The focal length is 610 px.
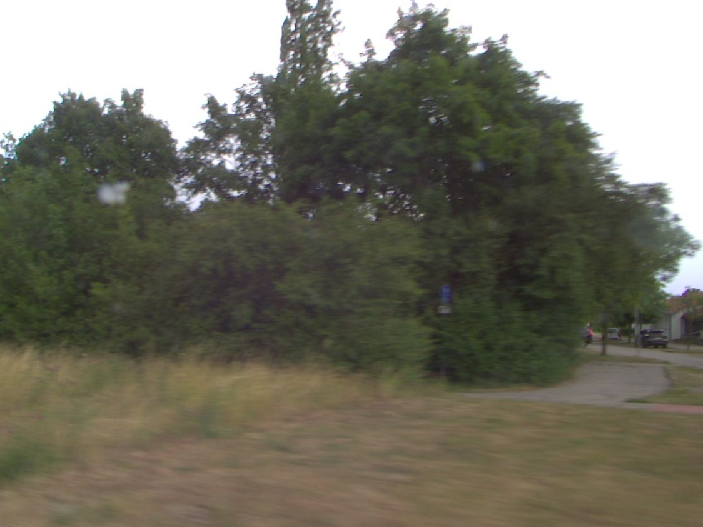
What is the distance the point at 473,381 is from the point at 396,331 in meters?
6.29

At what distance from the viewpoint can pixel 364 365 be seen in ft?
43.1

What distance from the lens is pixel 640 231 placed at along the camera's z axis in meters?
18.4

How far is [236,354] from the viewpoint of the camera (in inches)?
577

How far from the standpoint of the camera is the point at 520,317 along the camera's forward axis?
19009 millimetres

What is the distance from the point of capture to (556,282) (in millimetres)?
18761

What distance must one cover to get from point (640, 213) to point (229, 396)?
1427 centimetres

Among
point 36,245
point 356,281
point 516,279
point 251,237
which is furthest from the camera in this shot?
point 516,279

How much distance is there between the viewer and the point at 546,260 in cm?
1819

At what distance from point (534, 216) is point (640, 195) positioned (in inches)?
110

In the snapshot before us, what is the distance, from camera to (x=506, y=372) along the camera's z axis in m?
18.6

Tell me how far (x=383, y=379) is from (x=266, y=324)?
13.6ft

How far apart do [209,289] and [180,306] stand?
1.96 metres

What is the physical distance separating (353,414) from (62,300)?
11.4m

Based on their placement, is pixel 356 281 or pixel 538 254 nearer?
pixel 356 281

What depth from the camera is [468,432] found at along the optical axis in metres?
8.07

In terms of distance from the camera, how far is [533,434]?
8228 millimetres

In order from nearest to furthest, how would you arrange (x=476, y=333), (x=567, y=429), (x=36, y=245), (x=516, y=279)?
(x=567, y=429) < (x=36, y=245) < (x=476, y=333) < (x=516, y=279)

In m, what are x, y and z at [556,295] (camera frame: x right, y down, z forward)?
(5.81, 0.93, 18.69)

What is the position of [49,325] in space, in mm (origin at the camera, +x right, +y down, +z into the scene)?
(-8838, 1710, 16953)

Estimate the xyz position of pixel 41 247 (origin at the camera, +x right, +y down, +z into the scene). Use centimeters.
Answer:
(-970, -53, 1824)

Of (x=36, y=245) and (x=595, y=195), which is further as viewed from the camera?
(x=595, y=195)

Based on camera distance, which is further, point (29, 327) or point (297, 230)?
point (29, 327)
